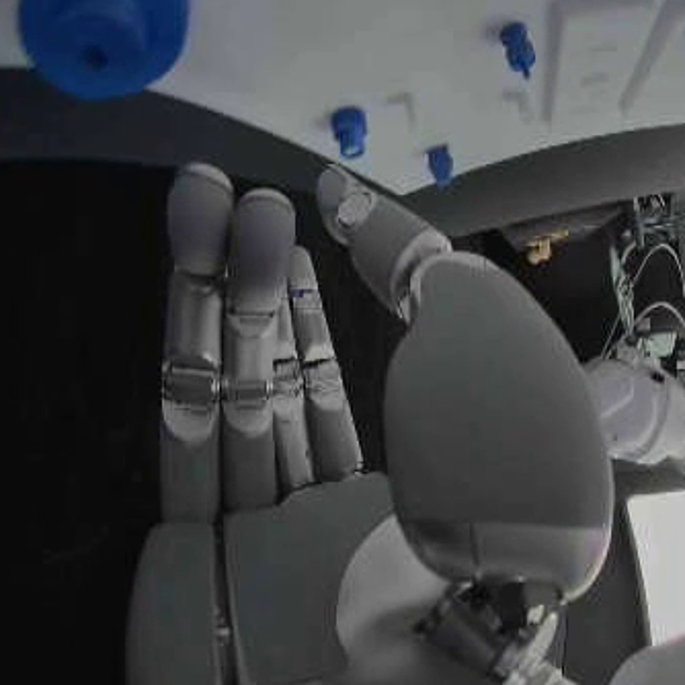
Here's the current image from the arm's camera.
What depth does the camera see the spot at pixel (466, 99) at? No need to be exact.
0.14 m
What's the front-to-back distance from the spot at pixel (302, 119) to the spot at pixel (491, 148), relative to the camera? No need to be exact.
0.06 m
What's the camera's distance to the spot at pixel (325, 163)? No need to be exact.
0.21 m
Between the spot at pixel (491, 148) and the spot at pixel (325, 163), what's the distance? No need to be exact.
0.15 m
